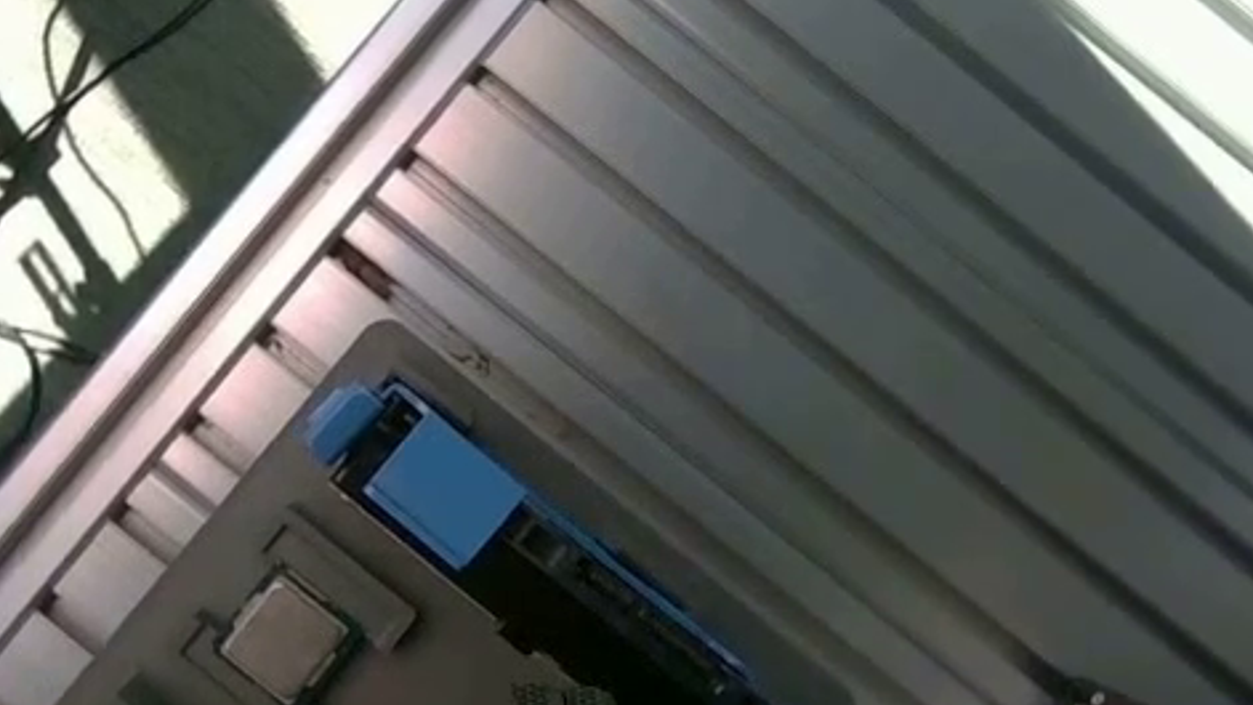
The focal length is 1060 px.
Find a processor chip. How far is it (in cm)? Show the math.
Location: (285, 639)
Opposite edges: (243, 607), (324, 671)
Span in pixels = sqrt((324 - 243)^2 + (671 - 607)^2) = 103 px
Physical span ≈ 3.4 cm
Depth = focal length * physical span / span in pixels = 1060 * 3.4 / 103 = 35.0 cm
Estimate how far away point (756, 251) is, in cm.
38.0
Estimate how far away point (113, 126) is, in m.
1.22
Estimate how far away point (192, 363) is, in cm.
37.2
